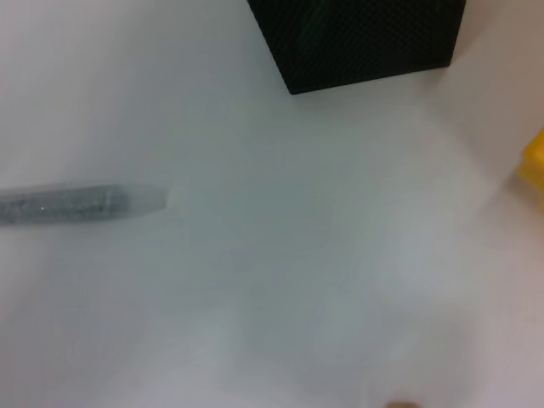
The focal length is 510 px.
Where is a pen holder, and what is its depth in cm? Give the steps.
Position in the image: (366, 38)
Opposite edges: (269, 47), (454, 47)
Size in pixels = 454 - 269 = 185 px
True size ≈ 7.5 cm
Depth = focal length * true size / size in pixels = 510 * 7.5 / 185 = 20.7 cm
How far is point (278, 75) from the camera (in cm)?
24.2
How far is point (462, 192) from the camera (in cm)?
21.5
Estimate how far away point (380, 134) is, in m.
0.227
